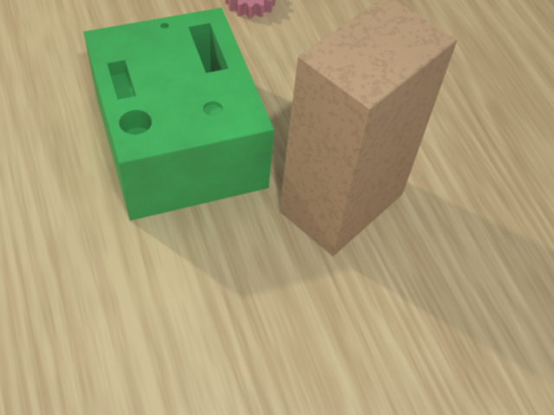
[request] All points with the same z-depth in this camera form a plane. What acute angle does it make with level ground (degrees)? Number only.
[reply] 34
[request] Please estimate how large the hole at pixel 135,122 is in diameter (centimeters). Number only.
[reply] 2.1
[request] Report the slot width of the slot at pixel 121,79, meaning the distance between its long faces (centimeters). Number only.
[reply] 1.2
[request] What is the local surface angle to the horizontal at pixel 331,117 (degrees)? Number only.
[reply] 90
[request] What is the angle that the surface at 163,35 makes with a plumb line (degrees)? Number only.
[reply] 90
